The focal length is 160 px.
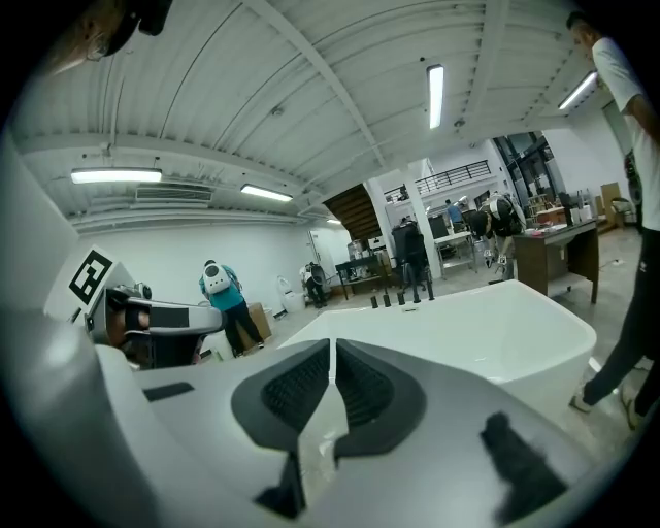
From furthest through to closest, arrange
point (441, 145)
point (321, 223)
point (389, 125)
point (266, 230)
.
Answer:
point (321, 223) > point (266, 230) > point (441, 145) > point (389, 125)

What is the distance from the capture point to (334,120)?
1.785 metres

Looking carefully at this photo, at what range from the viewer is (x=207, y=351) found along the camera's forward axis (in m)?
2.173

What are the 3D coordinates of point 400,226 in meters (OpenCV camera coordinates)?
(1.627, -0.889, 3.568)

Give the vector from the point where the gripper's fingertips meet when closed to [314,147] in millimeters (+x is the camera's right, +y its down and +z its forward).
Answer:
(-329, -2026, 2207)

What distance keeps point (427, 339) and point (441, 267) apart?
8.443 feet

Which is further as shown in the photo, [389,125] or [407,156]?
[407,156]

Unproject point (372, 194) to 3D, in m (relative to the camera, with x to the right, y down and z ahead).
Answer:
(1.022, -1.791, 3.819)

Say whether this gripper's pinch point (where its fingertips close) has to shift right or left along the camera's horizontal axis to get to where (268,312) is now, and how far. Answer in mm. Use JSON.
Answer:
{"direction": "left", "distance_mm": 1342}

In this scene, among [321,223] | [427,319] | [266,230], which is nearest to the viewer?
[427,319]

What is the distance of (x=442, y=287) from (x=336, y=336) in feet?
7.571

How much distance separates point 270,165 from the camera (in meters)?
2.418

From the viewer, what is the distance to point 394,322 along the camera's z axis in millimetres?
1001

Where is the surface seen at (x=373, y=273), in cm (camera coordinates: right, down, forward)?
(102.8, 27.8, 391.1)

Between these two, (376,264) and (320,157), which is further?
(376,264)

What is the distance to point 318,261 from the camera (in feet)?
18.208

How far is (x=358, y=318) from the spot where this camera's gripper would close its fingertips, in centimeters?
113.5

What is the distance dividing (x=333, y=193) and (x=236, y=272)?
3.096m

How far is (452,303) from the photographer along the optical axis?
0.807 metres

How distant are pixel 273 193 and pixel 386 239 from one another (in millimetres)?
2774

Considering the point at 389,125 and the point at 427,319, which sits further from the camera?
the point at 389,125

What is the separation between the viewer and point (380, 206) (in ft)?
13.296

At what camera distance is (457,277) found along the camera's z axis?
2.602 metres

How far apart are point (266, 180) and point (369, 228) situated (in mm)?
3726

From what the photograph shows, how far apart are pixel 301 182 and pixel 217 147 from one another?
6.175ft

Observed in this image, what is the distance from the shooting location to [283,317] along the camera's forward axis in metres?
3.722

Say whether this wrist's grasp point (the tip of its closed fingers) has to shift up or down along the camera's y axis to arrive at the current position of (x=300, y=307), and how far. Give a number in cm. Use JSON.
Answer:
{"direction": "down", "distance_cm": 111.7}
